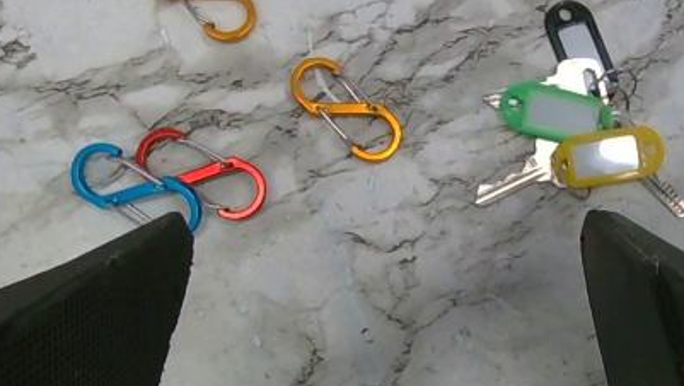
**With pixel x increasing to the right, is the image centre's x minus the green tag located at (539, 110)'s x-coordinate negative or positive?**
Negative.

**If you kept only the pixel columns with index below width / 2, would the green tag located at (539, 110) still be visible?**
No.

